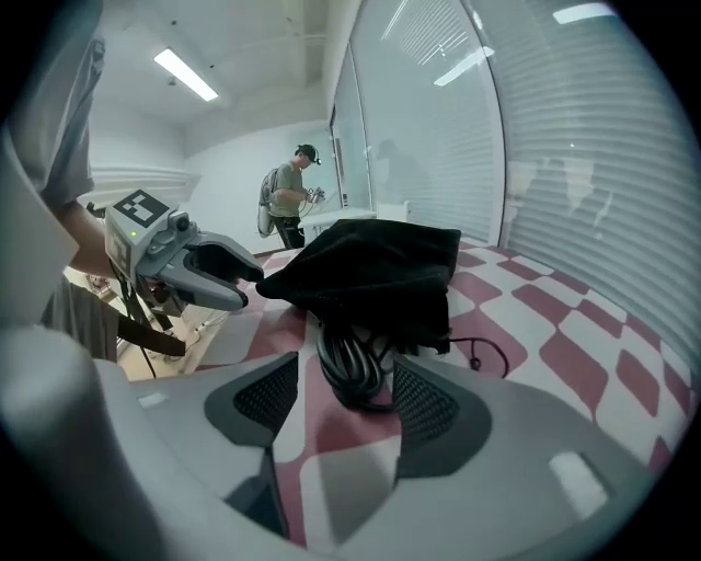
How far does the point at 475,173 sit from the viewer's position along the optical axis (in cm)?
36.1

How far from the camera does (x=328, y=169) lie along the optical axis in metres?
2.71

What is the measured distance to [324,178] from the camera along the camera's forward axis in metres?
2.76

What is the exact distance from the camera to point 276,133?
230.8 cm

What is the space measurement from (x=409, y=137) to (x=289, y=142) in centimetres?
287.6

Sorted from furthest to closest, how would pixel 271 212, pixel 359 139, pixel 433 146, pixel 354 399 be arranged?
pixel 271 212, pixel 359 139, pixel 433 146, pixel 354 399

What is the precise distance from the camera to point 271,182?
4.406ft

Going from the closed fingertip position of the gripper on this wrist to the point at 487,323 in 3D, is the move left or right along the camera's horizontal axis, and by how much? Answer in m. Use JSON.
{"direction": "right", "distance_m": 0.161}

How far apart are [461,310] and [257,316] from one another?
0.27 metres

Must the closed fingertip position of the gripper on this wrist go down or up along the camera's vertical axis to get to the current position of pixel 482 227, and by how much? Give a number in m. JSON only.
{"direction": "up", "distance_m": 0.194}

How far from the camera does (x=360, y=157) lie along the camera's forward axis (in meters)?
1.28

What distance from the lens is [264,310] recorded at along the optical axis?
0.23 m

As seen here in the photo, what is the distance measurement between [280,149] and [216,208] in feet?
5.54

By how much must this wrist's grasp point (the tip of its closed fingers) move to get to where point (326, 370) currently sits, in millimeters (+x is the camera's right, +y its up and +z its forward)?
(-11, -26, 17)

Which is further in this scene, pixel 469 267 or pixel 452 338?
pixel 469 267

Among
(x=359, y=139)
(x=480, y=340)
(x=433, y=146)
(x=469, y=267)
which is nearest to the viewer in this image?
(x=480, y=340)

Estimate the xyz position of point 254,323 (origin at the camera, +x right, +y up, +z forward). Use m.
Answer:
(-0.125, -0.065, 0.197)

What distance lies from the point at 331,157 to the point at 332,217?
2.20 metres

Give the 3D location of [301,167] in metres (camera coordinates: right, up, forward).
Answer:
(-0.446, 1.028, 1.369)

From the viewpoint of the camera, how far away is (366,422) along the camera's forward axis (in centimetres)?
8.8

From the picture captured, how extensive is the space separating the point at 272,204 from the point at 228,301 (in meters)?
1.57

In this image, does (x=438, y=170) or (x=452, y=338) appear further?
(x=438, y=170)

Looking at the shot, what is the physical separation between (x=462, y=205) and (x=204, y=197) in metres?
4.03

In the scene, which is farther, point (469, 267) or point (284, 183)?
point (284, 183)

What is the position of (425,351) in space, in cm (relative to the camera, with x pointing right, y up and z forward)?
(7.2, -7.1, 13.8)

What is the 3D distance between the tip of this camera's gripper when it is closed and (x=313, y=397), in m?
0.04

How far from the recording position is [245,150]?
7.624 ft
